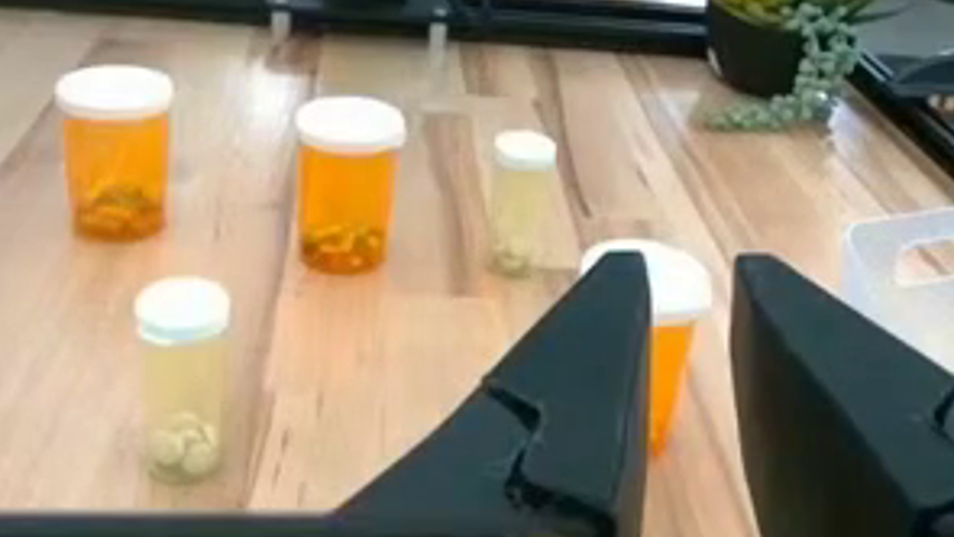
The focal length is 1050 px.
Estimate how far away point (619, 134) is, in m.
0.647
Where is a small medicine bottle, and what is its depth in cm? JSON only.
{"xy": [525, 153], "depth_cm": 45.3}
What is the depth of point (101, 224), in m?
0.450
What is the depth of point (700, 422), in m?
0.398
